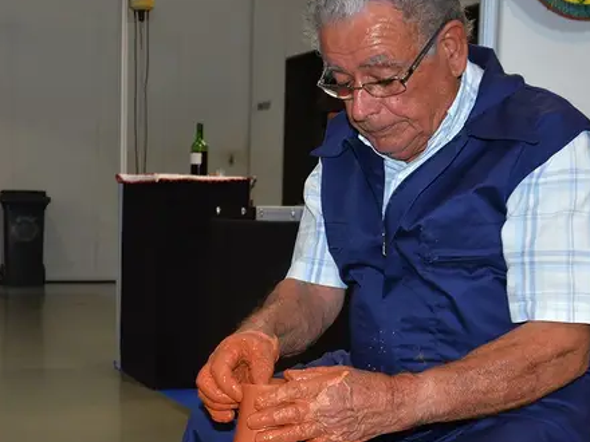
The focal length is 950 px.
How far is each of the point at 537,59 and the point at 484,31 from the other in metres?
0.17

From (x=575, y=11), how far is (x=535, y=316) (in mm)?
1315

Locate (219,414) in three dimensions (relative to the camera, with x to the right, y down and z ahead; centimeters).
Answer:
(-11, 29, 139)

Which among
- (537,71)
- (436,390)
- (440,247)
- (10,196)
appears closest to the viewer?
(436,390)

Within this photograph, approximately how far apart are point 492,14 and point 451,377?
55.4 inches

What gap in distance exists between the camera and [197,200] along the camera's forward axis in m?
4.52

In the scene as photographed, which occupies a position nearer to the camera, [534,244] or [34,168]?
[534,244]

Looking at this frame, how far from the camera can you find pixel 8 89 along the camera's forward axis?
9.97 metres

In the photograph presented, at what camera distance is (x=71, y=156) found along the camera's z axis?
1025 centimetres

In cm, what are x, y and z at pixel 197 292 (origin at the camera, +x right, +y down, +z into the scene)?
(-46, 34, 449)

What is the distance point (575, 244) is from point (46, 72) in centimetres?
932

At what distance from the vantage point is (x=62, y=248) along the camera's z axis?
1021cm

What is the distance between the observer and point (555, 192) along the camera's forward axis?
1507 mm

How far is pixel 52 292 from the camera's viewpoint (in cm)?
905

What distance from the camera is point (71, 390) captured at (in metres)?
4.45

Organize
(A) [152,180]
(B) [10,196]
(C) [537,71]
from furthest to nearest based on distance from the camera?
(B) [10,196] > (A) [152,180] > (C) [537,71]

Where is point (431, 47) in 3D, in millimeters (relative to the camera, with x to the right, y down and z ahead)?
(217, -278, 1554)

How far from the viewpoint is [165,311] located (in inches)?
177

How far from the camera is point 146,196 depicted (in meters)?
4.63

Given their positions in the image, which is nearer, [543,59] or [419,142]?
[419,142]

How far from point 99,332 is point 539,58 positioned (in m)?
4.47

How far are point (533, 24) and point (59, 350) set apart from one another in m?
3.86

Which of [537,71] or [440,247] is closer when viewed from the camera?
[440,247]
